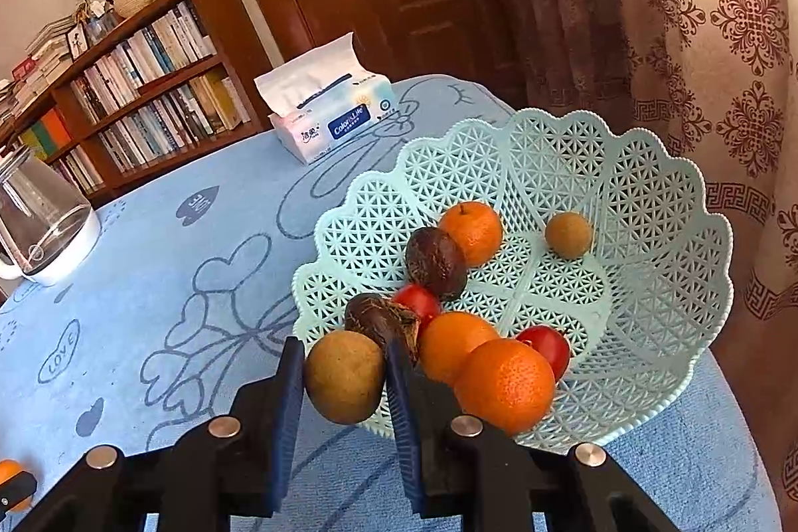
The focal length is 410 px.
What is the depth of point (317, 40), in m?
1.25
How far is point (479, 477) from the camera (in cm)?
6.3
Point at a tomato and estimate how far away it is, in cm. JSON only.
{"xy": [550, 345], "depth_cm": 15.3}
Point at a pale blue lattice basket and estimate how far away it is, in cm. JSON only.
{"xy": [638, 309], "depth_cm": 16.1}
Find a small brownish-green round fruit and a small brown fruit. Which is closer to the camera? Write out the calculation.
Small brownish-green round fruit: at (344, 365), depth ≈ 11.1 cm
Small brown fruit: at (436, 264), depth ≈ 20.7 cm
Comparison: 11.1 < 20.7
Closer to the camera: small brownish-green round fruit
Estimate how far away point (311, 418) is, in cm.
20.3
